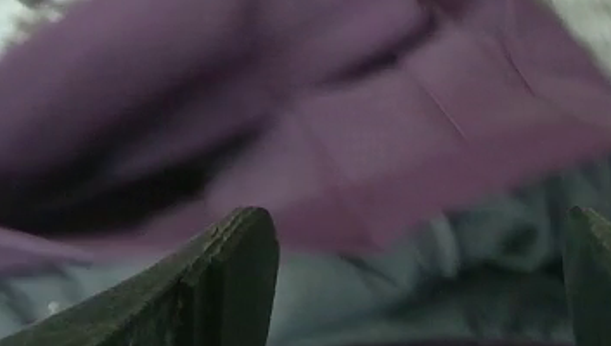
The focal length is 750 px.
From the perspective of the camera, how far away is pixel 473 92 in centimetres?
29.3

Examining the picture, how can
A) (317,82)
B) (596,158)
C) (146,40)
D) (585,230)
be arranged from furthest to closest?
(317,82)
(146,40)
(596,158)
(585,230)

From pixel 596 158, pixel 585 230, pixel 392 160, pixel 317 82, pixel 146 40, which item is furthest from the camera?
pixel 317 82

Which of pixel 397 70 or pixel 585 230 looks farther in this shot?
pixel 397 70

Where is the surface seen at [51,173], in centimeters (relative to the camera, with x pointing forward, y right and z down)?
(29.8, -9.2, 0.0)

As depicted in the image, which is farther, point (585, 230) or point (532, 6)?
point (532, 6)

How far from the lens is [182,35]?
301mm

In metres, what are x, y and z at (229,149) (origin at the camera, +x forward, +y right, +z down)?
(0.320, -0.030, -0.010)

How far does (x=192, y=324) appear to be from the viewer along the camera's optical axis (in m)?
0.106

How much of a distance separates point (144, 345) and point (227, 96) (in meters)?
0.231

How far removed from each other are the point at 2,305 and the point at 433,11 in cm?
20.7

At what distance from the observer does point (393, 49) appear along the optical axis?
0.324 m

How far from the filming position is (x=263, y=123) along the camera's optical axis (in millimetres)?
320

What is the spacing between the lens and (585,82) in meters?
0.301

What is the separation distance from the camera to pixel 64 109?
293 mm

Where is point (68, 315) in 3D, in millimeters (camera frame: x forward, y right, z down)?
(101, -29, 18)

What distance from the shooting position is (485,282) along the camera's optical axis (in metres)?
0.268

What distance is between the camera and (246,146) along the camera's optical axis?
1.037 ft

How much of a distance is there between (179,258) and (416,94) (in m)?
0.194

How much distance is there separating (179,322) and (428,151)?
0.181 metres

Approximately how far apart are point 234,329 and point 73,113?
0.190 metres

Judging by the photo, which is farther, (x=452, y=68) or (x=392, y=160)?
(x=452, y=68)

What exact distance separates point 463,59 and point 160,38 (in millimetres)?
121
